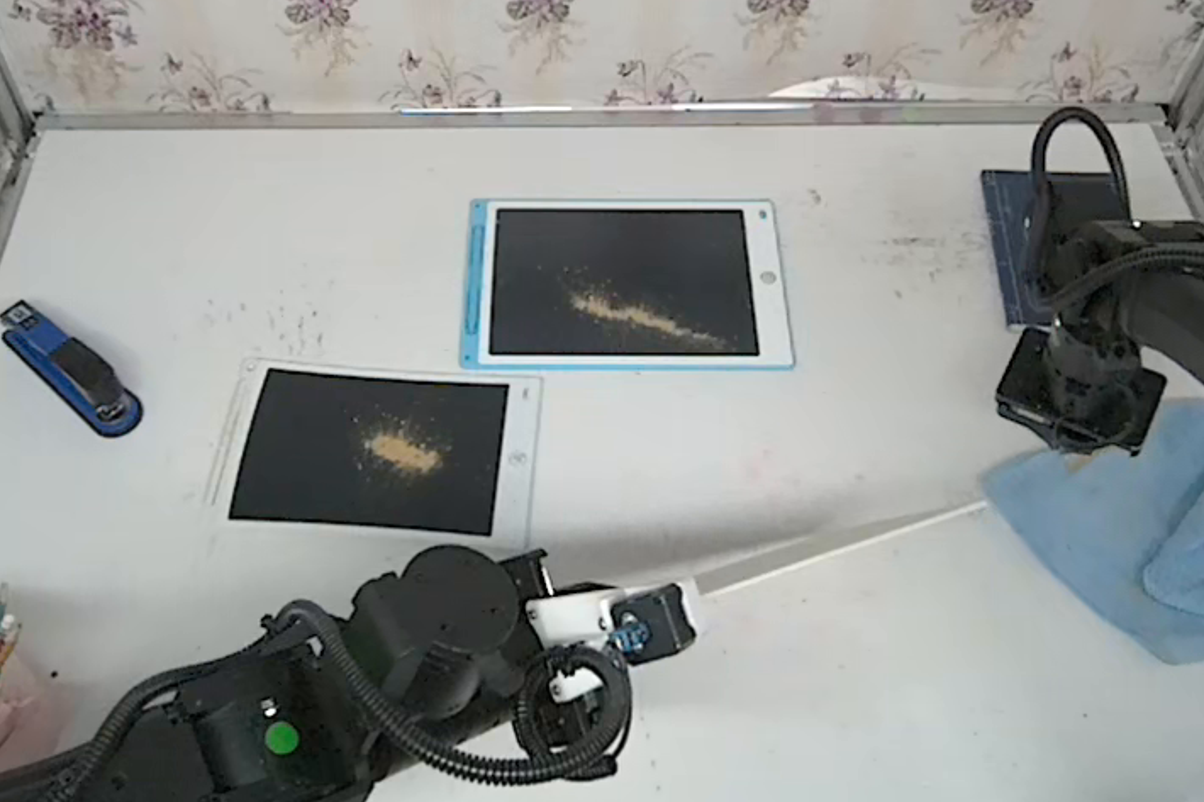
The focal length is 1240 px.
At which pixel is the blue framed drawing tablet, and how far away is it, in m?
(635, 284), 1.106 m
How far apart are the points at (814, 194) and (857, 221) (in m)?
0.05
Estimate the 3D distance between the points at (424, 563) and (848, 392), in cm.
54.8
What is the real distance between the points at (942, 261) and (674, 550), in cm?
38.5
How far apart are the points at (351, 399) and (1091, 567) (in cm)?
59.3
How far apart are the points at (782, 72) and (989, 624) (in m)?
0.58
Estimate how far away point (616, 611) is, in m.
0.61
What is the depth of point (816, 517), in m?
0.96
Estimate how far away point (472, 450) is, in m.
0.99
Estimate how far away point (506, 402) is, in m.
1.02
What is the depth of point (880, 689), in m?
0.89
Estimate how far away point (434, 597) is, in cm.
56.3
